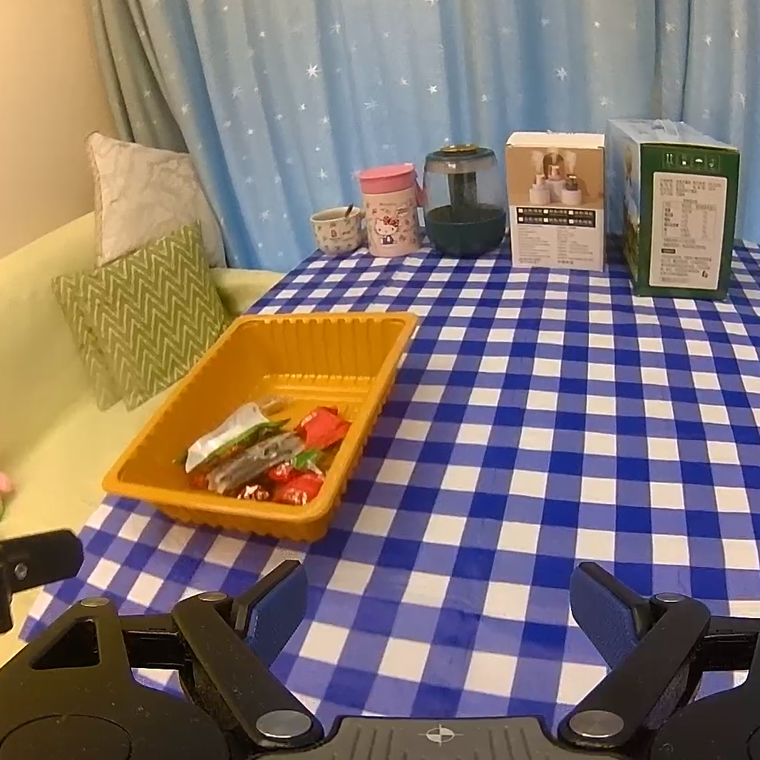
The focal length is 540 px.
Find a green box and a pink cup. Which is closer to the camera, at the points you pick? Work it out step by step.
Green box: pixel (676, 176), depth ≈ 51.7 cm
Pink cup: pixel (391, 192), depth ≈ 75.4 cm
Compare the depths: 51.7 < 75.4
Answer: green box
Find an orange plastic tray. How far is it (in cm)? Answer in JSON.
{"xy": [319, 359], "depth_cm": 55.3}
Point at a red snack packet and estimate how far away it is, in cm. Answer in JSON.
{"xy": [299, 485], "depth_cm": 38.7}
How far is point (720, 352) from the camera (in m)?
0.518
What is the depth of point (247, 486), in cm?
42.4
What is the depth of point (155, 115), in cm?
124.7
